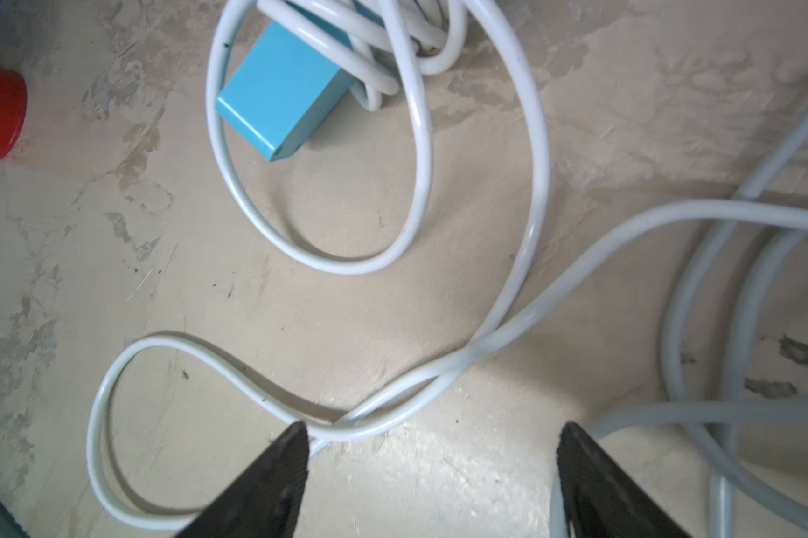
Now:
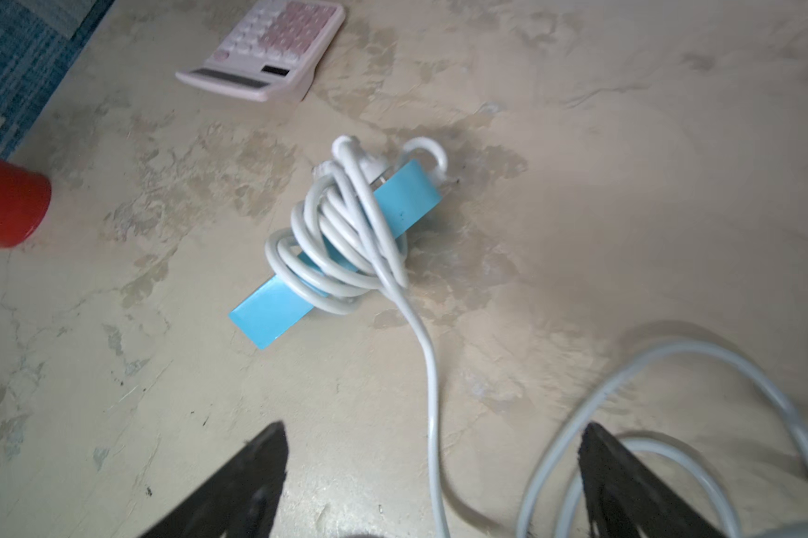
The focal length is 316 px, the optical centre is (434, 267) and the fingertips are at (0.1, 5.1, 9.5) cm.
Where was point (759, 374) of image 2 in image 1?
out of view
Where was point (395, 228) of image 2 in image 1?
out of view
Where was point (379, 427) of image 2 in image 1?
[442, 258]
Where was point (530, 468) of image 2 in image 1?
[673, 269]
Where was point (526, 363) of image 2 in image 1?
[655, 127]
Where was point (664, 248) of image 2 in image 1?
out of view
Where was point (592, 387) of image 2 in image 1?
[774, 136]
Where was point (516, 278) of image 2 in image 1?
[627, 12]
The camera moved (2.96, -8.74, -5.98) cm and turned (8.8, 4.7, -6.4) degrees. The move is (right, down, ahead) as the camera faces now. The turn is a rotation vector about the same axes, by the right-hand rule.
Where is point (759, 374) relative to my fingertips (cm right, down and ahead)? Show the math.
In image 1: out of view, so can't triangulate
Depth ≈ 18.2 cm
Right of the camera ≈ 18.8 cm
Down from the camera ≈ 5.8 cm
From the fingertips = (right, down, depth) − fingertips = (18.8, 5.8, 18.2) − (0.1, 5.1, 9.5) = (18.7, 0.7, 8.7) cm
Would closing now pinch that exact spot? no
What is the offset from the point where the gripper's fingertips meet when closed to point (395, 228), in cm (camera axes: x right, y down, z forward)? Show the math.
In image 1: out of view, so can't triangulate
Depth ≈ 20.7 cm
Right of the camera ≈ -2.6 cm
Down from the camera ≈ -2.4 cm
From the fingertips = (right, down, depth) − fingertips = (-2.6, -2.4, 20.7) − (0.1, 5.1, 9.5) = (-2.7, -7.5, 11.2) cm
Would closing now pinch that exact spot? no
